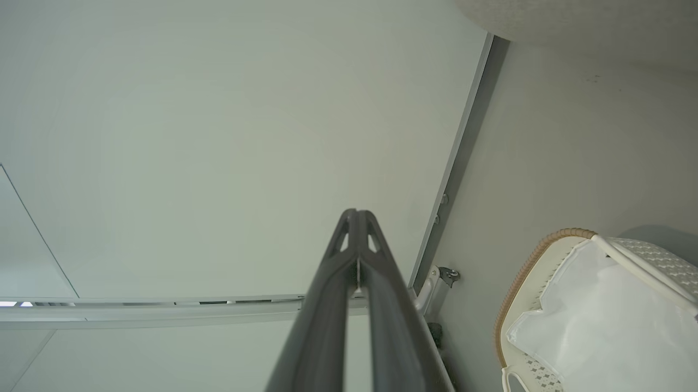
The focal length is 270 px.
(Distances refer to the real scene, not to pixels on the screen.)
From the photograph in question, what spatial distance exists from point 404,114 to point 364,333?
671 mm

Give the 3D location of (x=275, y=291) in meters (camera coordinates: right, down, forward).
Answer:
(-0.261, 0.349, 0.965)

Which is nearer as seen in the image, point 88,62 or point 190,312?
point 88,62

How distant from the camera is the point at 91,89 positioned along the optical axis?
1.868ft

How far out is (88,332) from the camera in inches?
28.44

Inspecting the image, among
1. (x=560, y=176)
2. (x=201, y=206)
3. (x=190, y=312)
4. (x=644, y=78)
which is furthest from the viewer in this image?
(x=190, y=312)

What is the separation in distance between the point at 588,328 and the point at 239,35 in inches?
32.89

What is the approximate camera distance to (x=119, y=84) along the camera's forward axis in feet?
1.883

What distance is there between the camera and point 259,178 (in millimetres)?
735

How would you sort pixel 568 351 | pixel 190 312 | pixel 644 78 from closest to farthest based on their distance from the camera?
pixel 644 78 < pixel 568 351 < pixel 190 312

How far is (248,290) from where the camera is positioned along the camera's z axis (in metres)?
0.944

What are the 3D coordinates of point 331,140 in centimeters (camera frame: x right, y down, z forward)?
(-4.3, -14.4, 70.8)

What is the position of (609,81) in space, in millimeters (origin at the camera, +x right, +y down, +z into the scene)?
(435, -188, 426)

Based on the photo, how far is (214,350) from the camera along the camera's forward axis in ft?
2.420

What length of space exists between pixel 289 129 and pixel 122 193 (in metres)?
0.472

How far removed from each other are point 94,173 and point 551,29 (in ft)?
3.061

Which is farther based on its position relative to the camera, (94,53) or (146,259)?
(146,259)

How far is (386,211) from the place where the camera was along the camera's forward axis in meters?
0.845

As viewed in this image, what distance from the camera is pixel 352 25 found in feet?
1.909

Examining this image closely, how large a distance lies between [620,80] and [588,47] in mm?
254

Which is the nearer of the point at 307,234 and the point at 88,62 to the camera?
the point at 88,62

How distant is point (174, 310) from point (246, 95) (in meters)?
0.695

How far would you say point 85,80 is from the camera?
559 mm
